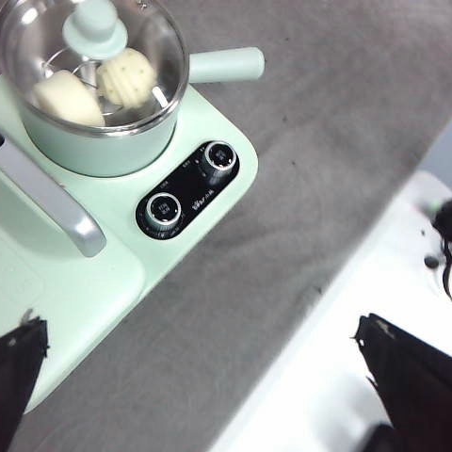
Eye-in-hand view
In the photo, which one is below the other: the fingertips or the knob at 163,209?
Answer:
The fingertips
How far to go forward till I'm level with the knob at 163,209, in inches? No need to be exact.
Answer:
11 in
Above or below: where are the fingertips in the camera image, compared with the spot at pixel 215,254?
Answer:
Below
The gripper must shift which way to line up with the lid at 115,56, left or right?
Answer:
Left
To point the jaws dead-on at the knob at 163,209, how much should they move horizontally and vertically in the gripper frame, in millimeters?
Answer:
Left 40 mm / down 55 mm
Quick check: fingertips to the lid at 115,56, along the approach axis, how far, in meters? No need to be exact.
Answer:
0.26 m
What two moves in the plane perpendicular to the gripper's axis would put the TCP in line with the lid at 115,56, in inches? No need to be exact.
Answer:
Left 3 in / up 3 in
